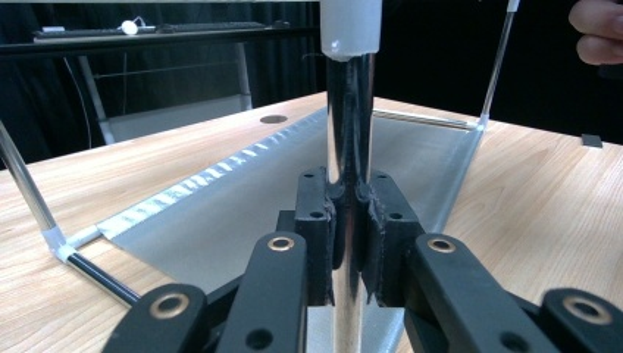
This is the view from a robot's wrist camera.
1. From this vantage point, how far off is the spot at x=137, y=59?
around 1.614 m
2. Tell me the distance from the camera to the spot at x=537, y=286.
around 0.222 m
3. Does the spot at x=544, y=24 sit beyond the 2 m mark from the camera? Write 1 for yes and 0 for no.
0
4. How far into the scene is the spot at x=155, y=15, counting from the camera?
around 1.646 m
